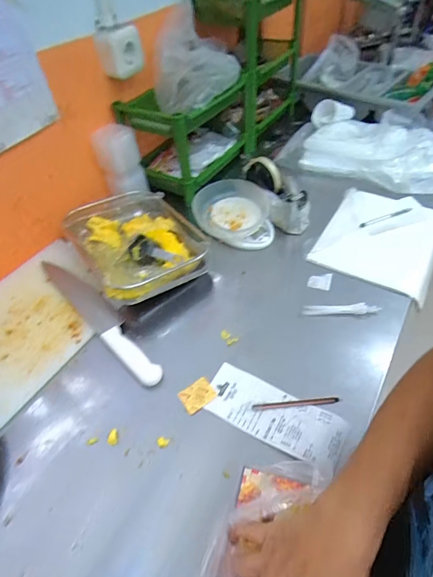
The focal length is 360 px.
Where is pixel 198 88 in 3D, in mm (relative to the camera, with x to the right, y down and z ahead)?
(-39, -436, 774)

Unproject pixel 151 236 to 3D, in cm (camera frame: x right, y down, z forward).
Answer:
(-13.0, -10.6, 72.3)

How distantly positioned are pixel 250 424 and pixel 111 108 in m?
0.684

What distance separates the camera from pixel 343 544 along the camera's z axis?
289 mm

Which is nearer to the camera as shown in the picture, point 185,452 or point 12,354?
point 185,452

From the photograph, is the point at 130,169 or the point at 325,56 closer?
the point at 130,169

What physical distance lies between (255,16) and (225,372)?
2.557 feet

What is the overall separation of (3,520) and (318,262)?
0.631 meters

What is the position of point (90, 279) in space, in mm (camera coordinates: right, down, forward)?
(-241, -18, 690)

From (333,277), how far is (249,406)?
0.977ft

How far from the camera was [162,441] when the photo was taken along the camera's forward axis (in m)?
0.499

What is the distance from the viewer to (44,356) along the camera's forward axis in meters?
0.591

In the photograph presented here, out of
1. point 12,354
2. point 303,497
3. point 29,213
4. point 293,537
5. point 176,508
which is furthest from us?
point 29,213

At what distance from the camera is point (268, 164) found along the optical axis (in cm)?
75.8

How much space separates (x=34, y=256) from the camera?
73.4 cm

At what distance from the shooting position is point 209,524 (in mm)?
446

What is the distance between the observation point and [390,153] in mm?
837

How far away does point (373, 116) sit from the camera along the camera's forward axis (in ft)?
3.247

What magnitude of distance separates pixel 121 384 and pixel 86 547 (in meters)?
0.201

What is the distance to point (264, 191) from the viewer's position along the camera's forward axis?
0.748 metres

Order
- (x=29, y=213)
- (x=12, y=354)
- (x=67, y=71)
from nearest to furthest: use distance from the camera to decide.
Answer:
(x=12, y=354)
(x=67, y=71)
(x=29, y=213)

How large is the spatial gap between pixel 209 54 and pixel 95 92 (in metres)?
0.257

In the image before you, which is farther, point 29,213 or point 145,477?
point 29,213
